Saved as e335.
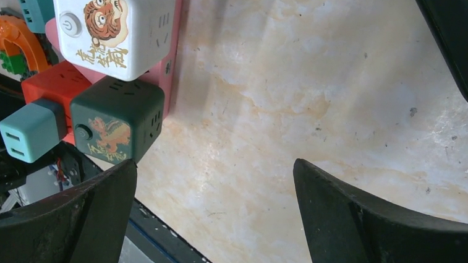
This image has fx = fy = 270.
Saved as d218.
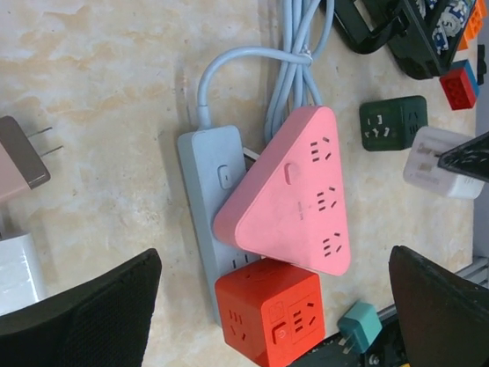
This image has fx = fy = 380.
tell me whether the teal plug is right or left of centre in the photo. right
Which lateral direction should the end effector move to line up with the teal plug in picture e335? left
